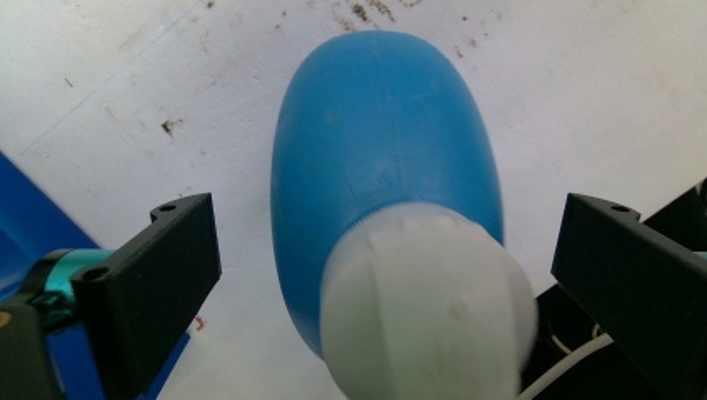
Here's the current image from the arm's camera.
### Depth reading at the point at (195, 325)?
25.3 centimetres

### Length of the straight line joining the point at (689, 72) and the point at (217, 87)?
30.9 centimetres

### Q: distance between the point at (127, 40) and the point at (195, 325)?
18.7 centimetres

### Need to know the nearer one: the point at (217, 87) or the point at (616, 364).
the point at (217, 87)

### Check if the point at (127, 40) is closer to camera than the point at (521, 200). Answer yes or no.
yes

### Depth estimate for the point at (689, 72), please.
24.2 centimetres

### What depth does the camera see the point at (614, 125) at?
24.6 centimetres

